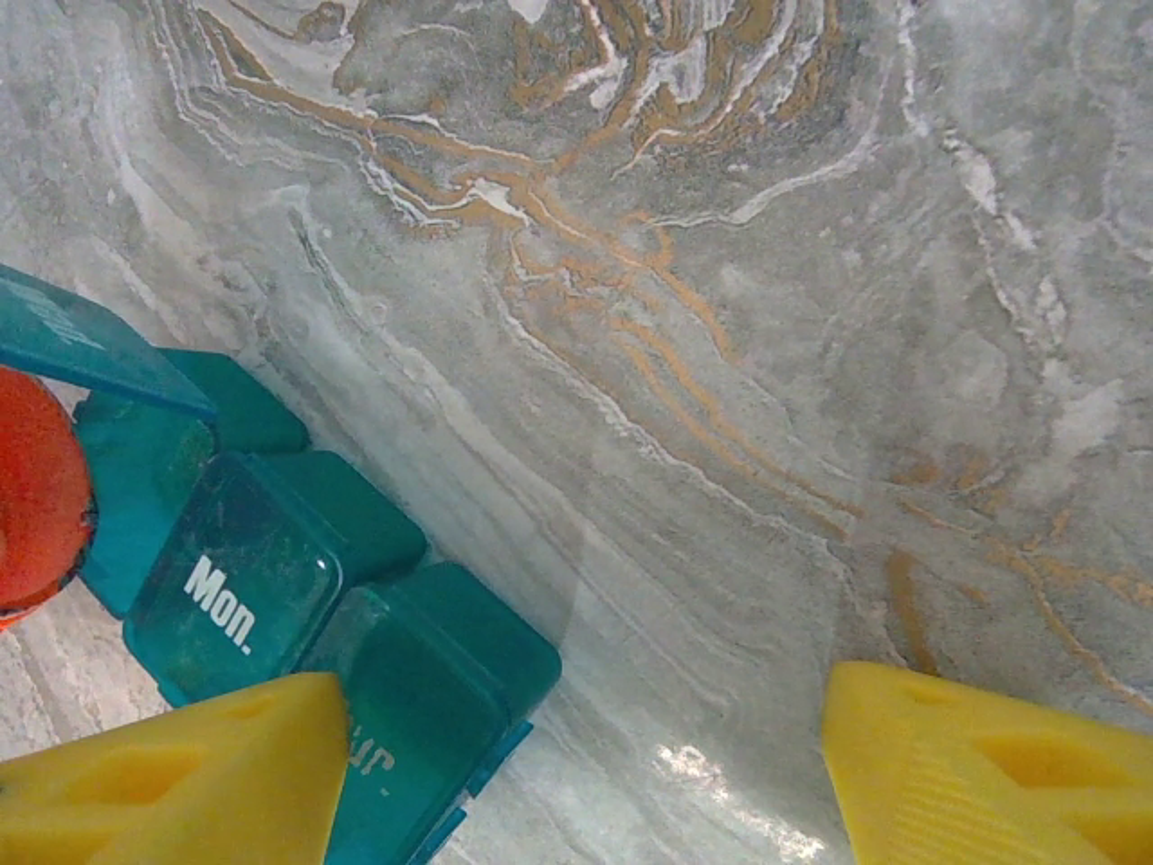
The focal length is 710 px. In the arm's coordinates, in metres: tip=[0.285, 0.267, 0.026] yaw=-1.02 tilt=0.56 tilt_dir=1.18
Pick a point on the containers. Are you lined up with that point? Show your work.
Containers: pixel (272, 577)
Where the gripper would land: (615, 669)
Error right in the picture: about -0.040 m
Error up in the picture: about 0.017 m
Picture right, in the arm's axes = (cos(yaw), sin(yaw)) = (cos(-1.02), sin(-1.02)) = (0.523, -0.852)
Picture up, in the arm's axes = (-sin(yaw), cos(yaw)) = (0.852, 0.523)
Move = error right * picture right + error up * picture up = -0.040 * (0.523, -0.852) + 0.017 * (0.852, 0.523) = (-0.006, 0.043) m
Goal = tip + move = (0.285, 0.267) + (-0.006, 0.043) = (0.279, 0.310) m
Length of the move = sqrt((-0.006)^2 + 0.043^2) = 0.043 m
Lined up (within 0.02 m)? 0.043 >= 0.02, so no
